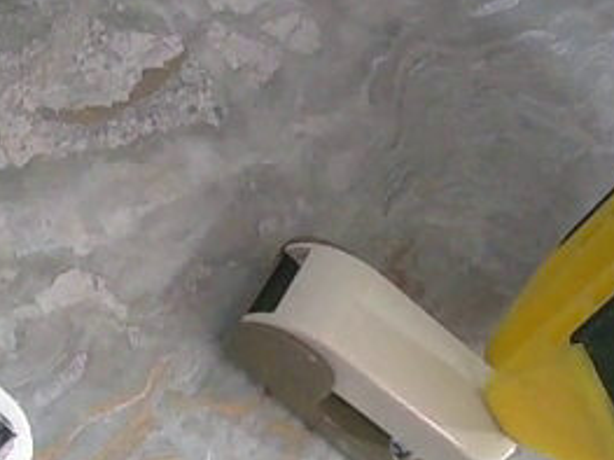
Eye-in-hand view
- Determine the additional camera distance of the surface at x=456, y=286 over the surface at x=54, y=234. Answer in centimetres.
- 5.1 centimetres
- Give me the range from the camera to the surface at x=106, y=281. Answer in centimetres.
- 20.3 centimetres
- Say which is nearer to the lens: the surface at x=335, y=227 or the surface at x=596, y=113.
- the surface at x=335, y=227
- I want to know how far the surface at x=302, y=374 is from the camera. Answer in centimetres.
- 20.2 centimetres
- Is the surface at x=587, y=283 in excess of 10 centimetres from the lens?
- yes
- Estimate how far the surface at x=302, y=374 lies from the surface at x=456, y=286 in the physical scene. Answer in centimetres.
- 6.7 centimetres
